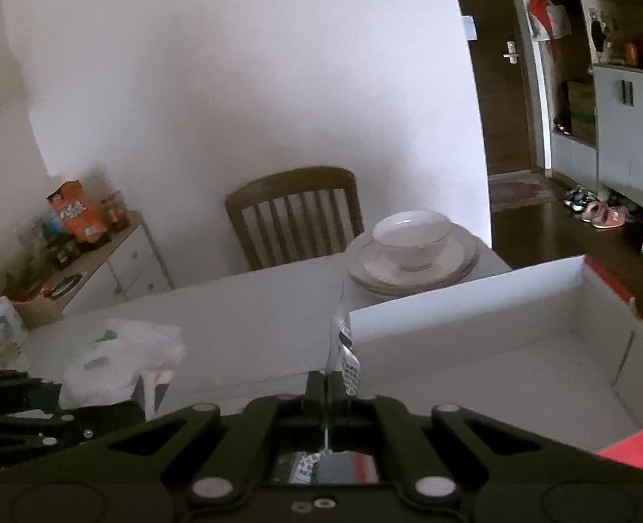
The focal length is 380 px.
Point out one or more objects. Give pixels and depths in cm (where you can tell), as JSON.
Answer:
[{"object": "flat printed sachet", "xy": [345, 350]}, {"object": "wooden chair", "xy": [293, 213], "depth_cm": 134.3}, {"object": "white bowl", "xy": [410, 238], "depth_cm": 54.4}]

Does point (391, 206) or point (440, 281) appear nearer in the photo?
point (440, 281)

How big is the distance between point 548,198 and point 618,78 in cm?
110.8

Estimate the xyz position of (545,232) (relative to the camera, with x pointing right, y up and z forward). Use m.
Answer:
(1.402, 0.206, 2.061)

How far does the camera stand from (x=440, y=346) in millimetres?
390

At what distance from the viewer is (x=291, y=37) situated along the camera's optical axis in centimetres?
107.9

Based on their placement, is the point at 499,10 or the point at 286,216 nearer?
the point at 286,216

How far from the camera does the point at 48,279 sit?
105.1 centimetres

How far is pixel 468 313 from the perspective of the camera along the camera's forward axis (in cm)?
37.2

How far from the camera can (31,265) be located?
0.983 meters

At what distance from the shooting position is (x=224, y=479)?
0.181ft

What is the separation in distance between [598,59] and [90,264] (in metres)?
2.916

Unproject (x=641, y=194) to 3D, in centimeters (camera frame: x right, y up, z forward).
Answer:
(191.9, 45.0, 163.3)

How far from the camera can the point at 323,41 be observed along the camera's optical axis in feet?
3.564

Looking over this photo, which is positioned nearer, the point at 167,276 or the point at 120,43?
the point at 120,43

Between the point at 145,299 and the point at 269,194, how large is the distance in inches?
24.89

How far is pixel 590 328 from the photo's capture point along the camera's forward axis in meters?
0.345

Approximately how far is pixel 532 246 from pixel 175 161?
6.297 feet
